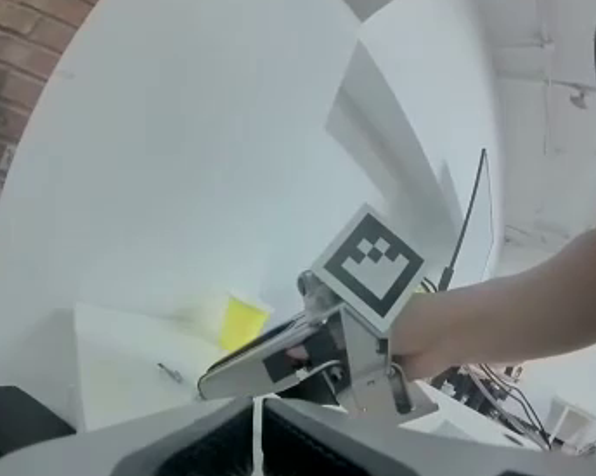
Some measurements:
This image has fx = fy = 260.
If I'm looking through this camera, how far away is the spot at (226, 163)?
39.0 centimeters
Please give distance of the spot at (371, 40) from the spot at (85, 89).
66.2 centimeters
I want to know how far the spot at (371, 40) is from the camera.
60.8 centimeters
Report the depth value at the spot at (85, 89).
23.8 centimeters
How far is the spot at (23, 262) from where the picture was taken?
21.2 centimeters
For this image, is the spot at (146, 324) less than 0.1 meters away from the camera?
no
